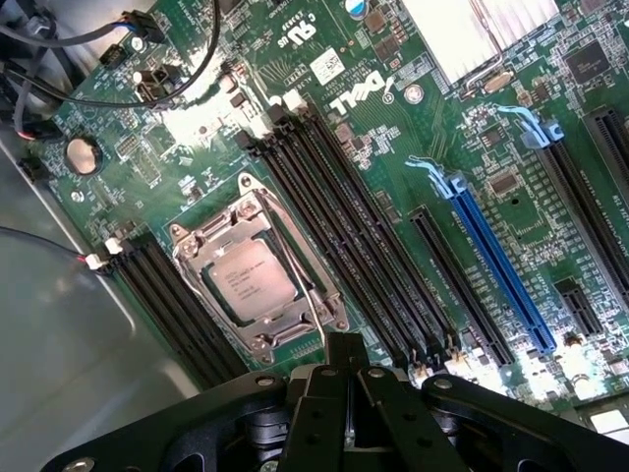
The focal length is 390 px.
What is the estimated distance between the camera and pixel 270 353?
23.9 centimetres

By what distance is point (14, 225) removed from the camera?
0.717 ft

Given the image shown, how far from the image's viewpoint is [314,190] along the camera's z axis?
19.4cm

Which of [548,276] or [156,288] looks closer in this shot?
[548,276]

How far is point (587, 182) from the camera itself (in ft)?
0.541

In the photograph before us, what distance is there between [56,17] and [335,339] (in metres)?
0.243

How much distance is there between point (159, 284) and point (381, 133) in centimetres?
16.2

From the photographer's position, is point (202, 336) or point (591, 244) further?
point (202, 336)

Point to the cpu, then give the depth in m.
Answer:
(253, 280), 0.217 m

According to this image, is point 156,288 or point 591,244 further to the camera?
point 156,288

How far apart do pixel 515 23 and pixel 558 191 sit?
7.2 centimetres

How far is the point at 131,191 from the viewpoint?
0.752 ft

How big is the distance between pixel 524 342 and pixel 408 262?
0.073 metres

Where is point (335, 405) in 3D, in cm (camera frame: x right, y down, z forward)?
(0.5, 3.9, 9.0)

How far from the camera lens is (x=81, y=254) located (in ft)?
0.784

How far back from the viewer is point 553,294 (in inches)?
7.28

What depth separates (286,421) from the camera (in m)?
0.103

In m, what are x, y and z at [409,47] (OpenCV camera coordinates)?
(0.042, -0.084, 0.168)
